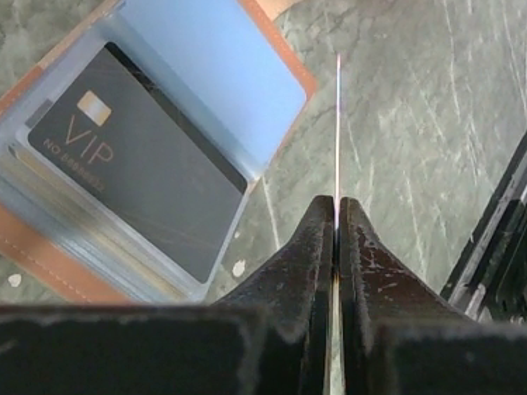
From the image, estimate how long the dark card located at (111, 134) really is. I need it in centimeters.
About 8 cm.
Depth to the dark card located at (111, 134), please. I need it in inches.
About 8 in.
